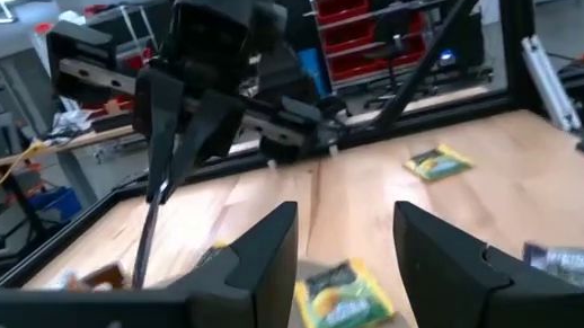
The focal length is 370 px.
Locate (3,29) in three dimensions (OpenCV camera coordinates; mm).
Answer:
(-3590, -1681, 4714)

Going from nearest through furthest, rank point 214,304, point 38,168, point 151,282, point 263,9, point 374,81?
point 214,304
point 263,9
point 151,282
point 38,168
point 374,81

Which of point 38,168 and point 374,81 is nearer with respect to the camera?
point 38,168

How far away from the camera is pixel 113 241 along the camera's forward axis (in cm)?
53.9

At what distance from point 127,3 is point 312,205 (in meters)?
4.712

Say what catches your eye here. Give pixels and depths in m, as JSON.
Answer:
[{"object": "yellow-green packet", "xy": [338, 295], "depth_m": 0.292}]

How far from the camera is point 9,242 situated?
2.509 meters

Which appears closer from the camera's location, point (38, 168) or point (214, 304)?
point (214, 304)

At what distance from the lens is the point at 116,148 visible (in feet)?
14.053

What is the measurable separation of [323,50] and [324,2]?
1.615ft

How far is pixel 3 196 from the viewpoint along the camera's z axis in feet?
8.266

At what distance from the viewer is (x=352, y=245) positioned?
1.188 feet

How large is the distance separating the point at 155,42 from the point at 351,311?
4662 mm

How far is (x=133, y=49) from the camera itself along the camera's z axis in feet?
14.097

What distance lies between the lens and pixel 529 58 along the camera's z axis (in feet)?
1.631

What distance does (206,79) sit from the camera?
0.838 feet

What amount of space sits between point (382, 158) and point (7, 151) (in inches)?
97.47

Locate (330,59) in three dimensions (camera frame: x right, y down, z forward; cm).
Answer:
(43.0, -114.7, 394.5)
